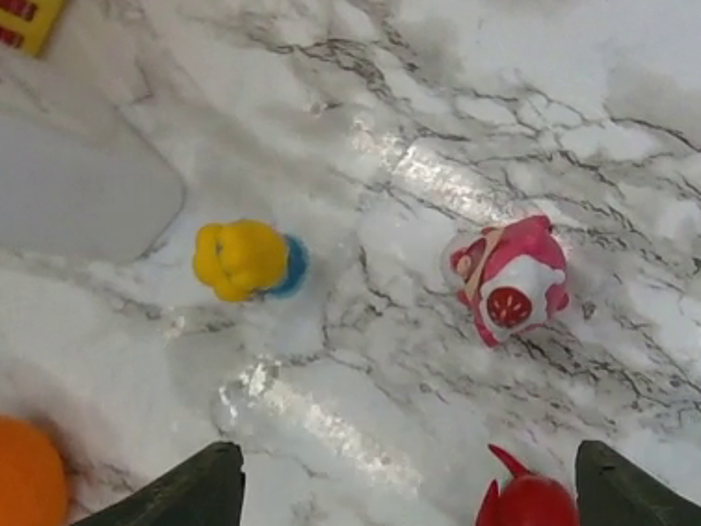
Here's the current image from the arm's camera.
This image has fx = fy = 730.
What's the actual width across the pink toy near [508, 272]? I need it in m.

Maybe 0.037 m.

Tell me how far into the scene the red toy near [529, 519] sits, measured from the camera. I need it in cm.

Maybe 23.7 cm.

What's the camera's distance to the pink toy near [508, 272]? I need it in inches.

The pink toy near [508, 272] sits about 8.8 in away.

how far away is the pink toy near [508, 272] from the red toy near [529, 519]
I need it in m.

Approximately 0.080 m.

